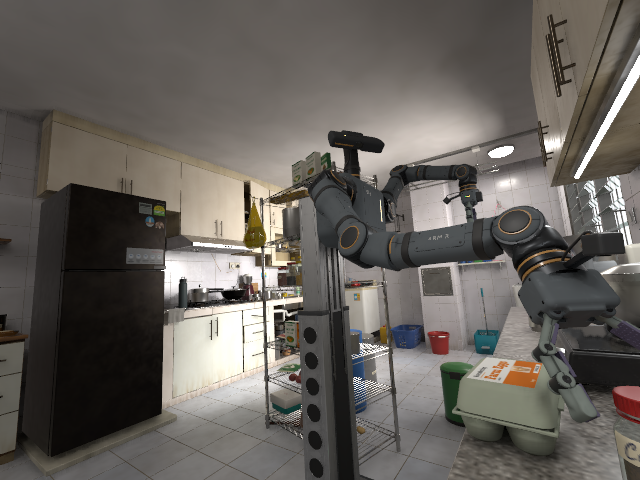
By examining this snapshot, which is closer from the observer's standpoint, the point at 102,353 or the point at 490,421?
the point at 490,421

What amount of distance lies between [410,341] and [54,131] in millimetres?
4657

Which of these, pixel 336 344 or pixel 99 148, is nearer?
pixel 336 344

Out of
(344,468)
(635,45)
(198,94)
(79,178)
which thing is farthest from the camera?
(79,178)

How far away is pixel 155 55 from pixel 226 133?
1.052m

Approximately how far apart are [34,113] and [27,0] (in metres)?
1.308

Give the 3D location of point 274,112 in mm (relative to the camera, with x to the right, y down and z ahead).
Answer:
(-416, -1165, 2658)

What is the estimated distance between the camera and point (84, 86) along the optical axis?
7.192 feet

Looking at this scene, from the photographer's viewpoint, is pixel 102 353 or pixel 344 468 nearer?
pixel 344 468

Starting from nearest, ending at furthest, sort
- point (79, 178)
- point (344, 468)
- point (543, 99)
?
point (344, 468), point (543, 99), point (79, 178)

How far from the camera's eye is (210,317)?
3083 millimetres

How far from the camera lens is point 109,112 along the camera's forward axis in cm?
252.3

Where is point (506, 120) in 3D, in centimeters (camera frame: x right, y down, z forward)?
(194.1, -124.4, 302.8)

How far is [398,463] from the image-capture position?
5.433ft

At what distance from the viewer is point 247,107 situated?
2562 mm

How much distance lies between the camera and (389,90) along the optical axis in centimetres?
243.9

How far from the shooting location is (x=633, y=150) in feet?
3.861

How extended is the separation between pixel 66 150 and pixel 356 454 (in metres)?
3.095

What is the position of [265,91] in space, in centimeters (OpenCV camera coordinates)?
(-44.3, -120.6, 236.4)

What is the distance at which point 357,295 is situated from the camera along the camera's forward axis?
480.5 centimetres

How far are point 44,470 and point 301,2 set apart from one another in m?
3.111

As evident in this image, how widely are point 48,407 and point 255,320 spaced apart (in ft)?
6.424

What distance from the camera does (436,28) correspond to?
1853mm
